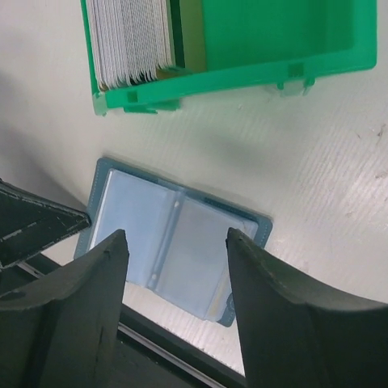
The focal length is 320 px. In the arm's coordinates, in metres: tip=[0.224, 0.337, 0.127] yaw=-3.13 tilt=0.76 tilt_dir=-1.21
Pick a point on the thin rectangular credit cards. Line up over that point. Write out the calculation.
Thin rectangular credit cards: pixel (132, 40)
Where the gripper would land: (222, 195)
Error right in the picture ≈ -0.047 m
Error up in the picture ≈ 0.106 m
Picture right, in the arm's axes = (cos(yaw), sin(yaw)) = (cos(-3.13), sin(-3.13)) = (-1.000, -0.012)
Picture up, in the arm's axes = (-sin(yaw), cos(yaw)) = (0.012, -1.000)
Move = error right × picture right + error up × picture up = -0.047 × (-1.000, -0.012) + 0.106 × (0.012, -1.000) = (0.048, -0.105) m
New position = tip + move = (0.224, 0.337) + (0.048, -0.105) = (0.272, 0.232) m
Length of the move = √(0.048² + (-0.105)²) = 0.115 m
Lined up before moving (within 0.02 m)? 0.115 ≥ 0.02, so no
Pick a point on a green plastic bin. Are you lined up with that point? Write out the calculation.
Green plastic bin: pixel (244, 74)
Where the gripper would land: (222, 195)
Error right in the picture ≈ 0.026 m
Error up in the picture ≈ 0.077 m
Picture right, in the arm's axes = (cos(yaw), sin(yaw)) = (cos(-3.13), sin(-3.13)) = (-1.000, -0.012)
Picture up, in the arm's axes = (-sin(yaw), cos(yaw)) = (0.012, -1.000)
Move = error right × picture right + error up × picture up = 0.026 × (-1.000, -0.012) + 0.077 × (0.012, -1.000) = (-0.025, -0.077) m
New position = tip + move = (0.224, 0.337) + (-0.025, -0.077) = (0.199, 0.260) m
Length of the move = √((-0.025)² + (-0.077)²) = 0.081 m
Lined up (within 0.02 m)? 0.081 ≥ 0.02, so no
